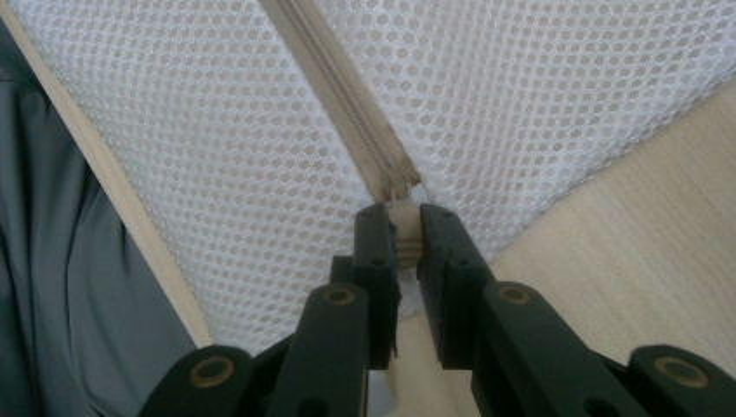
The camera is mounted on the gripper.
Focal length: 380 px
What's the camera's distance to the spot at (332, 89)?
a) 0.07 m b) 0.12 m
b
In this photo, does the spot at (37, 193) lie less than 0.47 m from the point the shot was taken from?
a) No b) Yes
b
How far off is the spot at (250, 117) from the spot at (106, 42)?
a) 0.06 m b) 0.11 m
a
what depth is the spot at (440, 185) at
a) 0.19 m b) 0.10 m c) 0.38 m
b
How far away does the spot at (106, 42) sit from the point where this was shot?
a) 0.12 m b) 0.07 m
a
